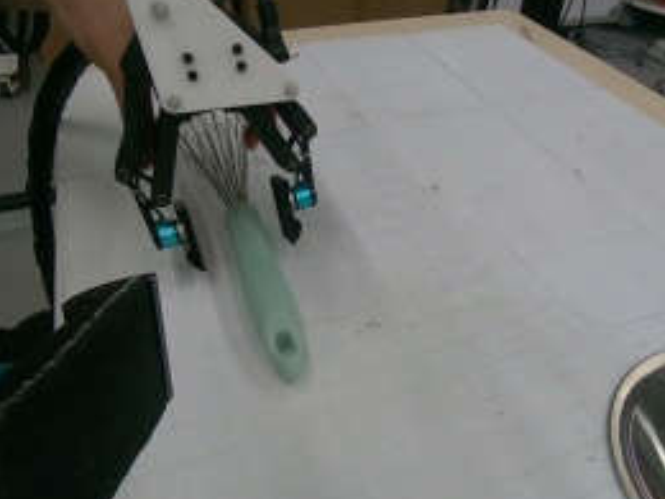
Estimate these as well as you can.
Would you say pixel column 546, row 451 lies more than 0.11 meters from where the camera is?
yes
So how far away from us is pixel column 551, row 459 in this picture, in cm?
24.3
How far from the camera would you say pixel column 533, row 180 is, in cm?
42.0
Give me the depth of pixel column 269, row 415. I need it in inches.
10.4
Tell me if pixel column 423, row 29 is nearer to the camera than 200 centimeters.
yes
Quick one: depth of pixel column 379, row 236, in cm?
36.8
